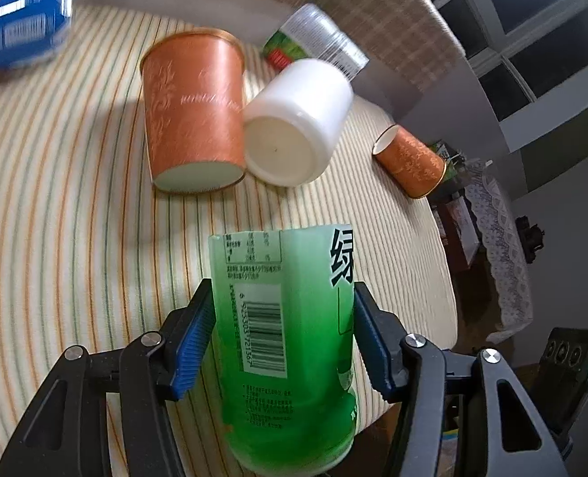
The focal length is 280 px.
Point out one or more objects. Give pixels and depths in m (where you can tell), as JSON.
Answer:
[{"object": "white cup", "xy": [296, 122], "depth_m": 0.150}, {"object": "green translucent cup", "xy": [287, 345], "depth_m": 0.087}, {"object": "striped cloth", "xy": [33, 211]}, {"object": "orange paper cup", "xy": [194, 113], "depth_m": 0.116}]

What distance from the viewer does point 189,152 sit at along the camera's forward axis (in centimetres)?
11.5

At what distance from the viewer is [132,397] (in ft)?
0.175

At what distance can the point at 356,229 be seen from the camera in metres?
0.258

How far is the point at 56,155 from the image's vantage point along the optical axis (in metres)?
0.108

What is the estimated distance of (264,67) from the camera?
25.6cm

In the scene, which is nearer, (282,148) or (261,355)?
(261,355)

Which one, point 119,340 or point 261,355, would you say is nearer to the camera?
point 261,355

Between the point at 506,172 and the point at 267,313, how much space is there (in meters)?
1.341

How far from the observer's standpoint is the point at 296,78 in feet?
0.554

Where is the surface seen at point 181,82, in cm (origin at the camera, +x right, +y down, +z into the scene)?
(-5.6, -7.7, 11.4)

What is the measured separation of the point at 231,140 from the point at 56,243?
0.108 metres

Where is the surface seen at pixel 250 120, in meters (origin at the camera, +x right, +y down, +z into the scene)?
(-0.026, -0.071, 0.155)

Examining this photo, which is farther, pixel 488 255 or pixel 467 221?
pixel 488 255

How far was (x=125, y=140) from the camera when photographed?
5.55 inches

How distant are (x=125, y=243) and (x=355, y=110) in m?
0.346

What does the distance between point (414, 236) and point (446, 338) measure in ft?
0.496

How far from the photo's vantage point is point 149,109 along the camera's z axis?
0.119 metres
